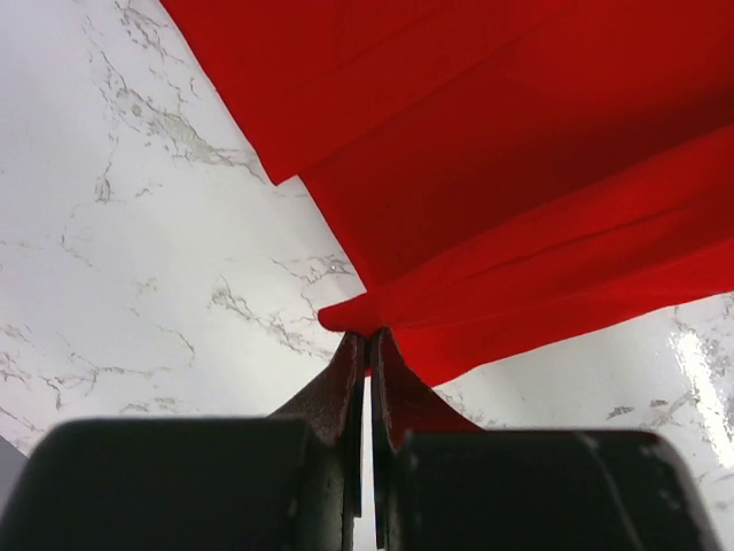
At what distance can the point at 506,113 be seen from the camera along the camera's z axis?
180 millimetres

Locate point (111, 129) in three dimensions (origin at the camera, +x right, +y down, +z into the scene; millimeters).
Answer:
(-113, -64, 193)

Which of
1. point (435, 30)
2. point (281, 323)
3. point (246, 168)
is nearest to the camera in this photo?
point (435, 30)

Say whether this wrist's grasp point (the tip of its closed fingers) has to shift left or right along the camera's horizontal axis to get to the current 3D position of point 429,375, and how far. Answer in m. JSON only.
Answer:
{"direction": "right", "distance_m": 0.031}

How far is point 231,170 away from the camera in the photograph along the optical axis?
0.651 feet

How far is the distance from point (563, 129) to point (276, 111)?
11.7 cm

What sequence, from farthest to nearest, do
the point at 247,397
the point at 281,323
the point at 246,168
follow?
the point at 247,397
the point at 281,323
the point at 246,168

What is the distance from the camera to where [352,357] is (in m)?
0.11

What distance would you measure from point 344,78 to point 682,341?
0.20 m

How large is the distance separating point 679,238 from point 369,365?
15.1cm

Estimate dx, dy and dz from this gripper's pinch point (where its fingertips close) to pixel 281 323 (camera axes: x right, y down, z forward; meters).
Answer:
(-0.046, 0.005, 0.084)

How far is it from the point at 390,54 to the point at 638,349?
0.610 feet

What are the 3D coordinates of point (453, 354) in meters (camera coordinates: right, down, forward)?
(0.041, 0.039, 0.229)

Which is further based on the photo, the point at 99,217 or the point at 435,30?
the point at 99,217

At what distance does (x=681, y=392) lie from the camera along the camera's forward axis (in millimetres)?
238

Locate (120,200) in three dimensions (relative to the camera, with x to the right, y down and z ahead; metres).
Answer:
(-0.118, -0.036, 0.208)

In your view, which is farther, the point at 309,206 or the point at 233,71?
the point at 309,206

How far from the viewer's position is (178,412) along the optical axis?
266mm

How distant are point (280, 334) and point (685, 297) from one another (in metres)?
0.20

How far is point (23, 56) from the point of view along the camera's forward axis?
7.16 inches

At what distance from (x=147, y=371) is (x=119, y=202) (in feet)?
0.33

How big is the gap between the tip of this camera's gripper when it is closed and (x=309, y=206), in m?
0.08

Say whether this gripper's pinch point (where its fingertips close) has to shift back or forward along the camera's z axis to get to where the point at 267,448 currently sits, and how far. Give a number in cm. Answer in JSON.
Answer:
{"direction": "back", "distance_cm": 11.7}

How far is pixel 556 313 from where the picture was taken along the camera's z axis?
0.21 meters

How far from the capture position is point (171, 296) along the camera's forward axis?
0.754 feet

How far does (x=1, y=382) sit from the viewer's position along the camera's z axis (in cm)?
26.3

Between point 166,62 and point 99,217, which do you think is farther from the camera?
point 99,217
